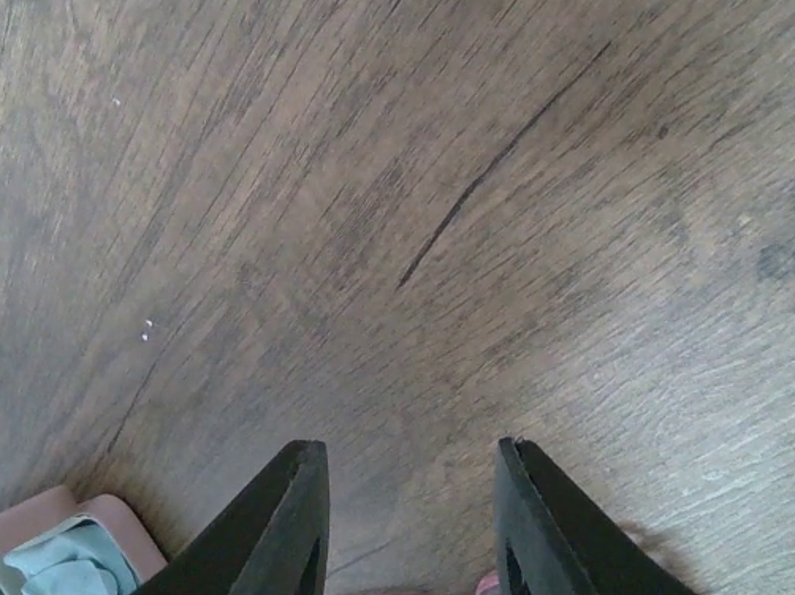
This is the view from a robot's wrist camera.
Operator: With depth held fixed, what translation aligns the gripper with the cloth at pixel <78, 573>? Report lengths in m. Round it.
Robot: 0.17 left, 0.21 down
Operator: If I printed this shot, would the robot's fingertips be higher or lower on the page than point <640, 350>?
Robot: lower
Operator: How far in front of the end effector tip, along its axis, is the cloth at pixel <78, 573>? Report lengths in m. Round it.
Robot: 0.14
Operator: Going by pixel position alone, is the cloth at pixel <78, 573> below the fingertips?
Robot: yes
